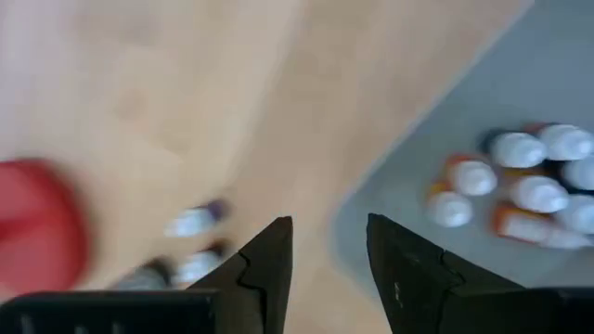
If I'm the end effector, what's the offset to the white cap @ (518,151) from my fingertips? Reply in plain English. In the end effector's own frame, reaching the white cap @ (518,151) takes a move of 11.7 cm to the right, 0.6 cm up and 7.0 cm forward.
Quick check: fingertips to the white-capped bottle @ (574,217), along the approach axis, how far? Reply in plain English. In the gripper's forward direction, the gap from the tips to the white-capped bottle @ (574,217) measures 5.0 cm.
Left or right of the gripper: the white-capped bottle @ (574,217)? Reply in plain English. Relative to the gripper, the white-capped bottle @ (574,217) is on the right.
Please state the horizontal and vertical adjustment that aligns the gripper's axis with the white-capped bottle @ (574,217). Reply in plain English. To center the white-capped bottle @ (574,217) on the tool axis, the gripper moves 14.2 cm to the right and 2.6 cm down.
